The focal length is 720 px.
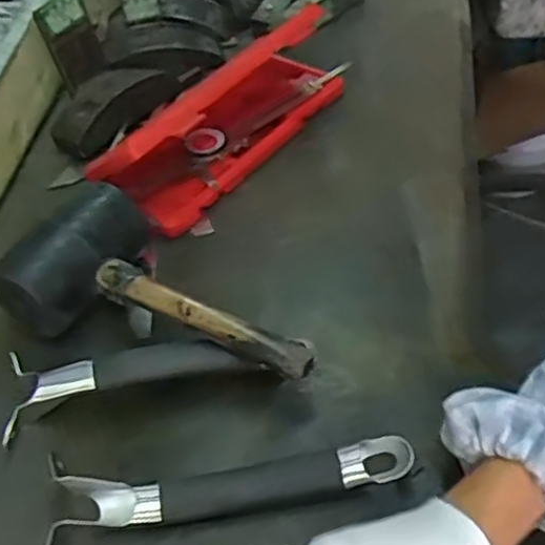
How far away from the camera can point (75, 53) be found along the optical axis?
70.2cm

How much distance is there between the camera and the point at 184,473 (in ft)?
1.45

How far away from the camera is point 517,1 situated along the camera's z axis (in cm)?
123.4

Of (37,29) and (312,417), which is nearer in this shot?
(312,417)

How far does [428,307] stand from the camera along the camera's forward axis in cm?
53.7

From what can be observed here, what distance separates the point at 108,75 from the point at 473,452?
1.665 feet

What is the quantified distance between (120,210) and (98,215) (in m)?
0.02

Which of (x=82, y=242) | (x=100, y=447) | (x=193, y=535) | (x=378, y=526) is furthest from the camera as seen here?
(x=82, y=242)

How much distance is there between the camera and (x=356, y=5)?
87.1cm

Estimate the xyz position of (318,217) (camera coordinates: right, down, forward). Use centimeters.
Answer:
(3.9, -4.6, 62.0)

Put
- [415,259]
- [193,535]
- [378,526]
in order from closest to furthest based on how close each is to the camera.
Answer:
[378,526]
[193,535]
[415,259]

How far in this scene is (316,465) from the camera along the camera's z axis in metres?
0.43

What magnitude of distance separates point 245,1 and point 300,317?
1.569 feet

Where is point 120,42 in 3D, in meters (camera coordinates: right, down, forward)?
(-0.157, -0.236, 0.754)

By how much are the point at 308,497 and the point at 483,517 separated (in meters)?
0.11

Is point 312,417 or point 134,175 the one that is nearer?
point 312,417

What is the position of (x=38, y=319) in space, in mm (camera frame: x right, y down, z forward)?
(-165, 33, 503)

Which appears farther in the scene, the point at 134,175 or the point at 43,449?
the point at 134,175

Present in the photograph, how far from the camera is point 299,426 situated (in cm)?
46.7

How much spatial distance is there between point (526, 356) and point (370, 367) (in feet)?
4.00

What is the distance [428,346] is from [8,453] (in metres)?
0.30

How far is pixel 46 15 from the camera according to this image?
64.7 cm

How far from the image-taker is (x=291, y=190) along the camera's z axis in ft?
2.11
